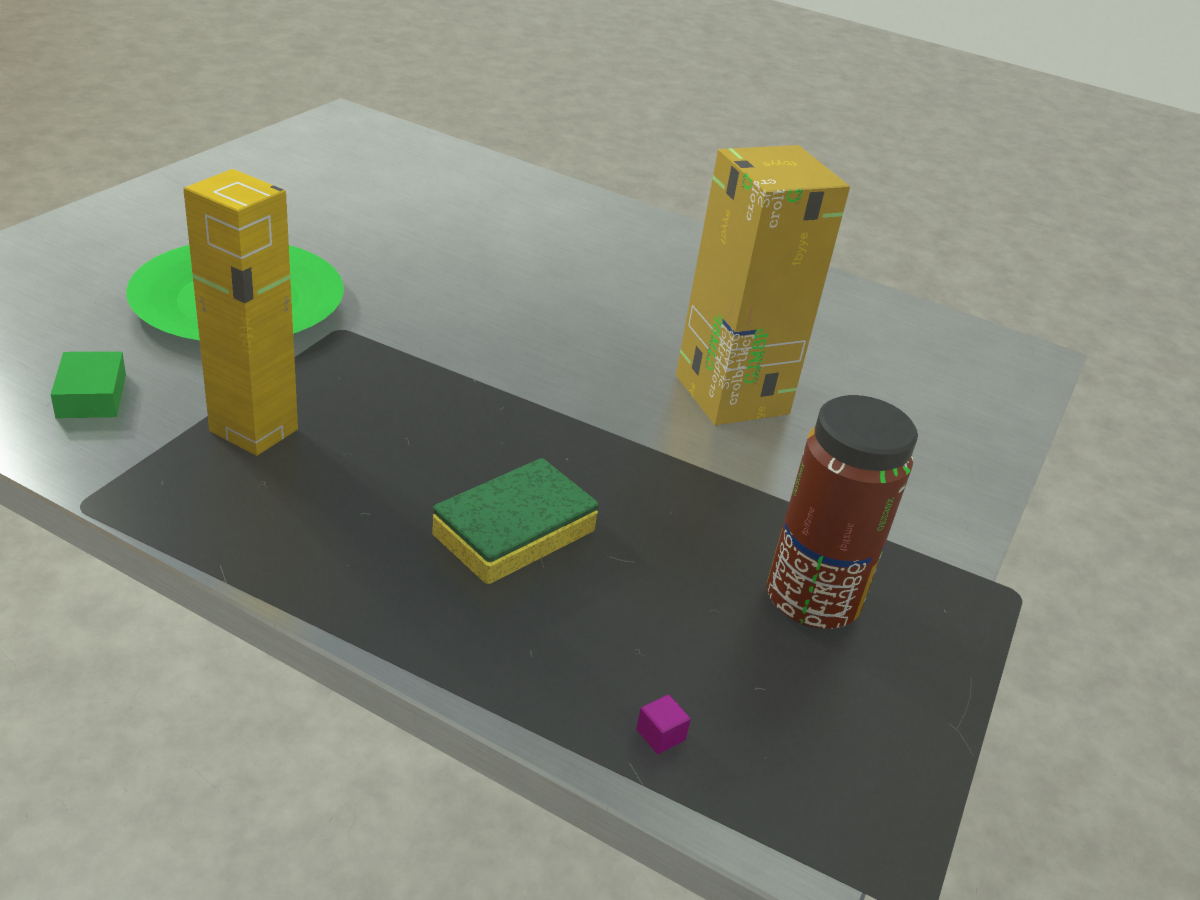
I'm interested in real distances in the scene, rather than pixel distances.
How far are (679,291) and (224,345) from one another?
437 millimetres

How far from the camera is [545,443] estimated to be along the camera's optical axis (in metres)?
0.824

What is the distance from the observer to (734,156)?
79.5 centimetres

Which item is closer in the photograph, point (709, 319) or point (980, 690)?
point (980, 690)

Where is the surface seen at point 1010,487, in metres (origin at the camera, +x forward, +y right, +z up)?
(0.849, 0.304, -0.028)

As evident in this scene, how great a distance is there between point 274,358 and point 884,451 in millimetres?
393

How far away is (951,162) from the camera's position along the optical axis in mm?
3717

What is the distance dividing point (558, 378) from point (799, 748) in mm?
373

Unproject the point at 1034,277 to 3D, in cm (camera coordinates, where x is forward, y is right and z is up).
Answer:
(310.3, 117.7, 46.7)

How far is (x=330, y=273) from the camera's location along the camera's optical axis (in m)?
0.956

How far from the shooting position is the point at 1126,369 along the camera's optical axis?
275.5 centimetres

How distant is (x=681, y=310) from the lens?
3.292 ft

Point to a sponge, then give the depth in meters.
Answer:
(514, 519), 0.715 meters

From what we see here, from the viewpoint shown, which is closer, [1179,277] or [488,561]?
[488,561]

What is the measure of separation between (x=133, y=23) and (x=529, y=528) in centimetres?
380.1

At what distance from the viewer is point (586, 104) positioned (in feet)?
12.300

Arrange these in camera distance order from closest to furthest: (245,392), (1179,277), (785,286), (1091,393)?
1. (245,392)
2. (785,286)
3. (1091,393)
4. (1179,277)

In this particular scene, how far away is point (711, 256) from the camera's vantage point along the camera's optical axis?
834mm
